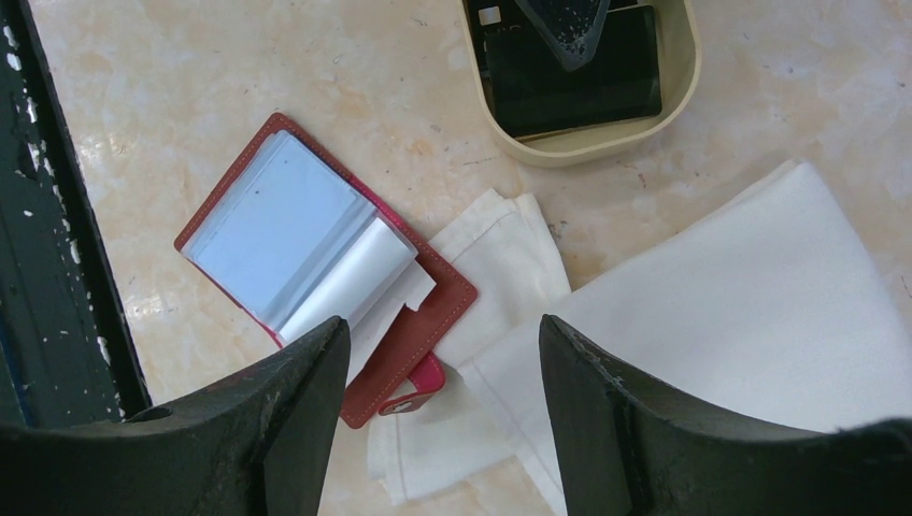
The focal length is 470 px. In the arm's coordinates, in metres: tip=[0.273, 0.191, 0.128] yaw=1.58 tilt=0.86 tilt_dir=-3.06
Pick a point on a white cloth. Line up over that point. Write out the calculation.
White cloth: pixel (749, 311)
Spot straight below the gripper: (461, 299)
Error right in the picture ≈ 0.140 m
Error up in the picture ≈ -0.003 m
Picture right, in the arm's axes = (cos(yaw), sin(yaw)) = (cos(1.58), sin(1.58)) = (-0.009, 1.000)
Picture up, in the arm's axes = (-sin(yaw), cos(yaw)) = (-1.000, -0.009)
Move = error right × picture right + error up × picture up = 0.140 × (-0.009, 1.000) + (-0.003) × (-1.000, -0.009) = (0.002, 0.140) m
Goal = tip + move = (0.273, 0.191) + (0.002, 0.140) = (0.275, 0.331) m
Distance to move = √(0.002² + 0.140²) = 0.140 m
Lined up before moving (within 0.02 m)? 0.140 ≥ 0.02, so no
